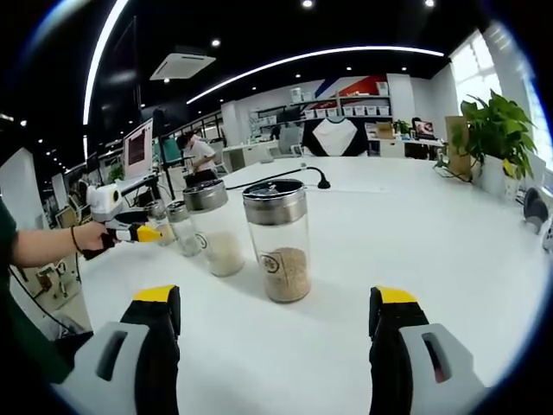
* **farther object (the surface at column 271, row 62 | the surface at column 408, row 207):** The surface at column 271, row 62
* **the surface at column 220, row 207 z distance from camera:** 20.1 centimeters
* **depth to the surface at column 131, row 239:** 26.2 centimeters
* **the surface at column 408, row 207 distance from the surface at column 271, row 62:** 403.6 centimeters
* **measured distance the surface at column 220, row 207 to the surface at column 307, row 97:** 541.3 centimeters
